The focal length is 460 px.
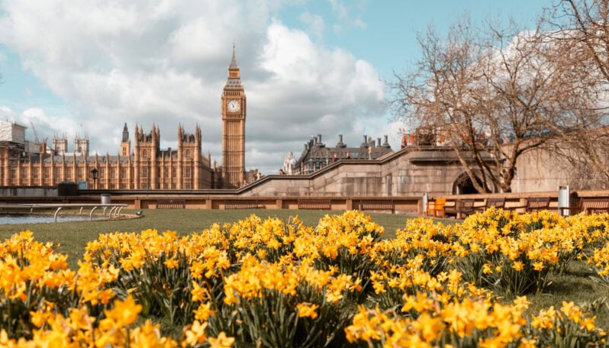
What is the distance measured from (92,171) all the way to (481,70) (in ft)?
84.8

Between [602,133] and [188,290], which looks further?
[602,133]

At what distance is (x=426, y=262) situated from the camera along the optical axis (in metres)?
4.90

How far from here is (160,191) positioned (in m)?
29.2

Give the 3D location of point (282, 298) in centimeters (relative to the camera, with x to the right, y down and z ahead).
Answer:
(-13, 74, 273)

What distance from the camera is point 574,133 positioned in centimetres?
1504

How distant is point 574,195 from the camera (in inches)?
548

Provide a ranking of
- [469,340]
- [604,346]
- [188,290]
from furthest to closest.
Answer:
1. [188,290]
2. [604,346]
3. [469,340]

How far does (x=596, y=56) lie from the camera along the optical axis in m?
10.5

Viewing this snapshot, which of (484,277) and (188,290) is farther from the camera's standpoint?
(484,277)

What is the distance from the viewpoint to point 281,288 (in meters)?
2.67

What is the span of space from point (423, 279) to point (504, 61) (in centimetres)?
1673

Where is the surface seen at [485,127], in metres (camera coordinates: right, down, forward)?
(7.24, -1.84, 18.35)

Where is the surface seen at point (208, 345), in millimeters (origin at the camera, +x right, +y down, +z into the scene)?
(-579, 1036, 2774)

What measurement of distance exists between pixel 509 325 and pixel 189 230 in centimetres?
932

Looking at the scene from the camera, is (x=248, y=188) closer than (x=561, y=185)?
No

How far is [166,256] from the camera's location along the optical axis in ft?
12.3

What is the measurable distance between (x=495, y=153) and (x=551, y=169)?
13.4 ft

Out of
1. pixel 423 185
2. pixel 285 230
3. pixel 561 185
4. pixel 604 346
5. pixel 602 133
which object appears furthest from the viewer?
pixel 423 185

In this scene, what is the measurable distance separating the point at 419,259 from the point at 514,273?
1.32 metres

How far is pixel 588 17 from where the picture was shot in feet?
36.1

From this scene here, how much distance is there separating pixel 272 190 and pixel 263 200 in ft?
5.72

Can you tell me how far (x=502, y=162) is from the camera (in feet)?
76.3
